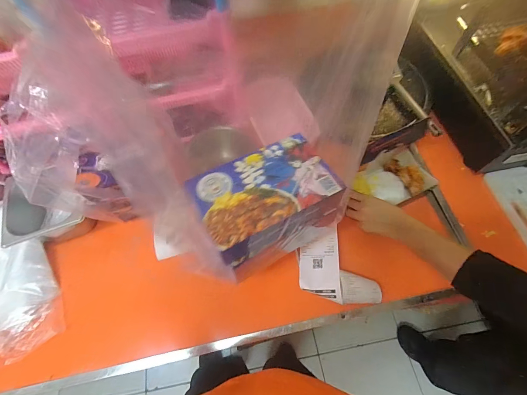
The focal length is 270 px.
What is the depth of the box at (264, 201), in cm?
36.3
